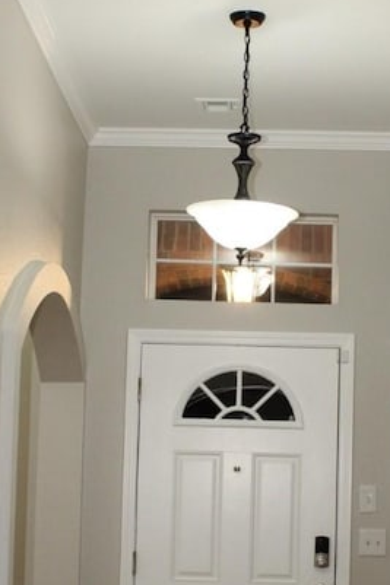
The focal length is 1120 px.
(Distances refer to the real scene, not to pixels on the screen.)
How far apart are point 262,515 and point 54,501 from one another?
938mm

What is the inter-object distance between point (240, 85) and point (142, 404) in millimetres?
1526

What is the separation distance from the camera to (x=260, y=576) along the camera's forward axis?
5023 mm

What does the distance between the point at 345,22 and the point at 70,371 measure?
2017 millimetres

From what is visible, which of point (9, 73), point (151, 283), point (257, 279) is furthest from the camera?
point (151, 283)

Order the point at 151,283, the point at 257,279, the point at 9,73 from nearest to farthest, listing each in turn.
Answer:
the point at 9,73
the point at 257,279
the point at 151,283

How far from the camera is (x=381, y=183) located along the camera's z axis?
17.0 feet

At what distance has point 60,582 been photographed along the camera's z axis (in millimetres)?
4959

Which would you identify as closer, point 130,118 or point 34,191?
point 34,191

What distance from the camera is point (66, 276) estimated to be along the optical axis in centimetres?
443

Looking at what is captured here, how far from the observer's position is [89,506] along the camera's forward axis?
506 centimetres

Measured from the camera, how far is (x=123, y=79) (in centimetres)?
450

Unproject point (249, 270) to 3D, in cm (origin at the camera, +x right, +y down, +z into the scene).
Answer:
(21, -8, 438)

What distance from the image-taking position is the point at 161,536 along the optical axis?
5.05 meters

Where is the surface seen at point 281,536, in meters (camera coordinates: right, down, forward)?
(0.39, 1.11, 5.04)

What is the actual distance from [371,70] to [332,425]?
64.8 inches

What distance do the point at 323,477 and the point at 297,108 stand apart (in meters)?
1.65

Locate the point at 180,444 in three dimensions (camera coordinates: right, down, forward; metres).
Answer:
(-0.07, 0.69, 5.09)

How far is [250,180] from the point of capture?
5219 millimetres

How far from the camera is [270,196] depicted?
520cm

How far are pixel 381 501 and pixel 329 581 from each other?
0.43 meters
